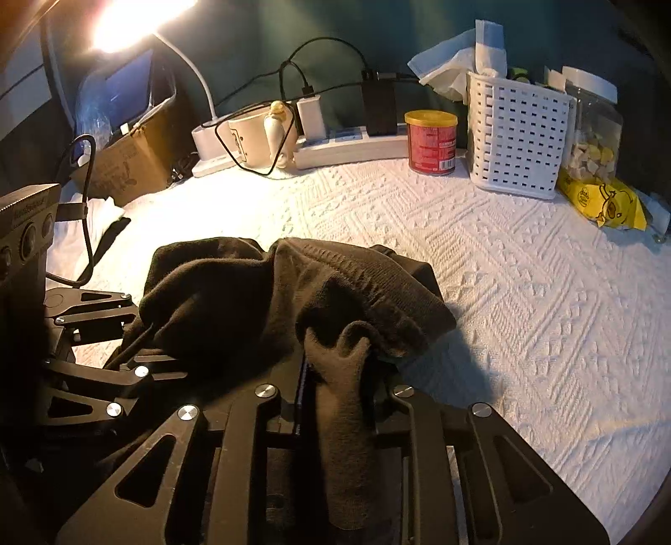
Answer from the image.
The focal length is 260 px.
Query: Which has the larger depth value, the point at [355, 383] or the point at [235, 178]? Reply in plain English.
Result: Probably the point at [235, 178].
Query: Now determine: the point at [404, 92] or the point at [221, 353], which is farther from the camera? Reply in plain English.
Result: The point at [404, 92] is further.
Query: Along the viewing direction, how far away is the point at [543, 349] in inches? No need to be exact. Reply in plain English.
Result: About 4in from the camera.
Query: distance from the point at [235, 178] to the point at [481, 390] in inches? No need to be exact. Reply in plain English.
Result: Roughly 14in.
